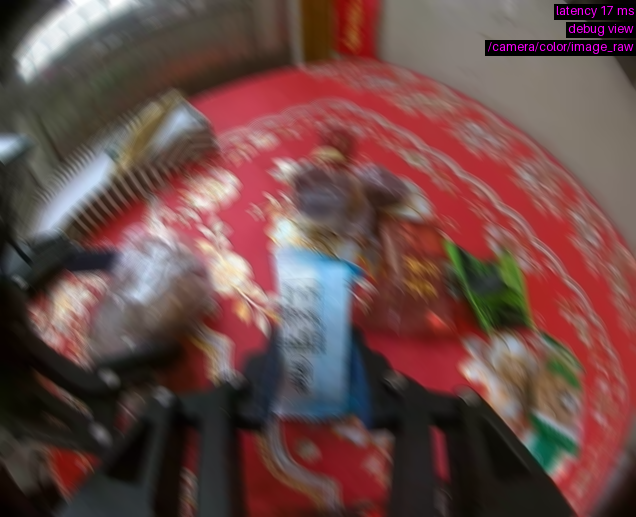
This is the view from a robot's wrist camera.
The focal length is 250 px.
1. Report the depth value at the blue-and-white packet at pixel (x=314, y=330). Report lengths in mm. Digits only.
104
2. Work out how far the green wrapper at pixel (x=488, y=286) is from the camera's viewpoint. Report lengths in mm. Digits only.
112
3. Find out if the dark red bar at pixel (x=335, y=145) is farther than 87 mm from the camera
yes
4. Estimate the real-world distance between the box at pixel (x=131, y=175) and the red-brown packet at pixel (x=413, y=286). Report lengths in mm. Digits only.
256
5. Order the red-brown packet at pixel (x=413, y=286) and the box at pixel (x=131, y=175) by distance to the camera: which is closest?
red-brown packet
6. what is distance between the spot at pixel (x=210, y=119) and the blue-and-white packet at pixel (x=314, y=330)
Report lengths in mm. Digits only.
318
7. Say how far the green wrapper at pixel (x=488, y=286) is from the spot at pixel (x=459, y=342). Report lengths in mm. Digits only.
37
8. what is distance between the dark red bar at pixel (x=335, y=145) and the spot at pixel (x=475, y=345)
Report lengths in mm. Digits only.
193
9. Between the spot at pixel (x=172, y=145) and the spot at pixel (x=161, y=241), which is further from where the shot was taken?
spot at pixel (x=172, y=145)
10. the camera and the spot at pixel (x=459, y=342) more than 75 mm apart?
yes
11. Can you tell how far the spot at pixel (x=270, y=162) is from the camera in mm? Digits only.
205
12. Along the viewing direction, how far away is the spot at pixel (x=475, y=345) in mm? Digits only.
121
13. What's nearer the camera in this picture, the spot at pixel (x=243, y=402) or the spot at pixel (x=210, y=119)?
spot at pixel (x=243, y=402)
